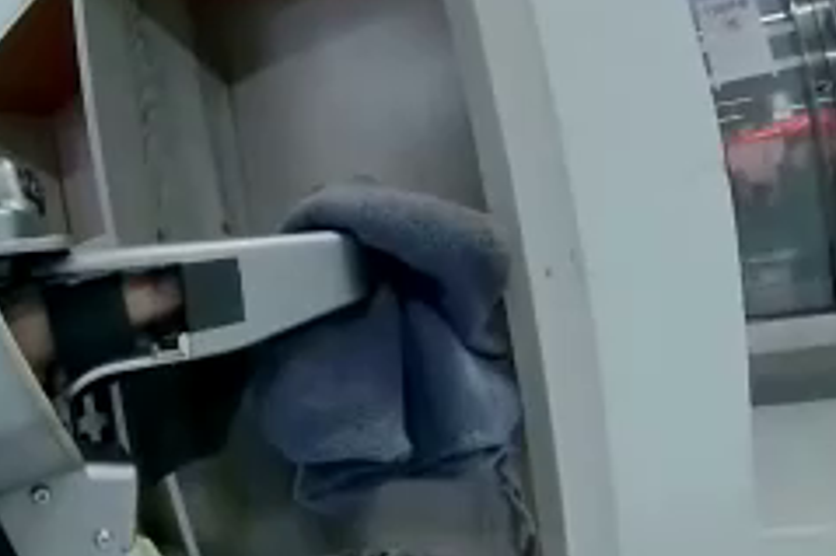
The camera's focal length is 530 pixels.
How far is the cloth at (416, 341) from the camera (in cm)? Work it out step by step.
Real size ≈ 8.5 cm
Edge pixels: (271, 352), (505, 335)
Size in pixels = sqrt((505 - 271)^2 + (352 - 335)^2) = 235 px
Depth = focal length * real size / size in pixels = 530 * 8.5 / 235 = 19.2 cm
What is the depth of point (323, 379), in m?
0.181
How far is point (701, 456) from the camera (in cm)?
29.0
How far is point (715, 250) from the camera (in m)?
0.269
